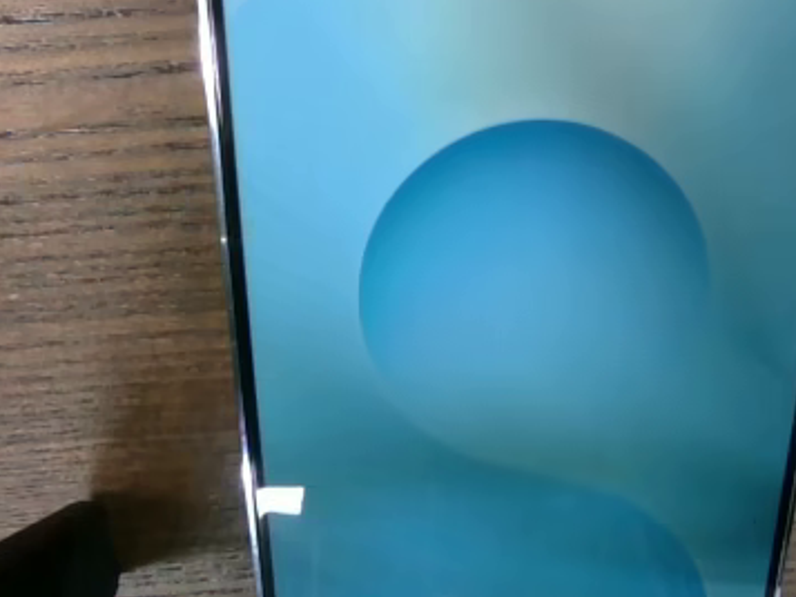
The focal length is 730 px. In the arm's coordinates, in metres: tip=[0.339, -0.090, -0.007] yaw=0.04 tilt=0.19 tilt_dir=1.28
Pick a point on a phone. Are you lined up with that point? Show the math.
Phone: pixel (538, 70)
Going straight down, the gripper lands at: (465, 540)
Offset right in the image ~ 0.007 m
Offset up in the image ~ 0.059 m
Image right, in the arm's axes = (cos(yaw), sin(yaw)) = (cos(0.04), sin(0.04)) = (0.999, 0.040)
Image up, in the arm's axes = (-sin(yaw), cos(yaw)) = (-0.040, 0.999)
Move = offset right * image right + offset up * image up = 0.007 * (0.999, 0.040) + 0.059 * (-0.040, 0.999) = (0.005, 0.059) m
New position = tip + move = (0.339, -0.090) + (0.005, 0.059) = (0.344, -0.031) m
Distance to move = sqrt(0.005**2 + 0.059**2) = 0.059 m
Lined up (within 0.02 m)? 0.059 >= 0.02, so no
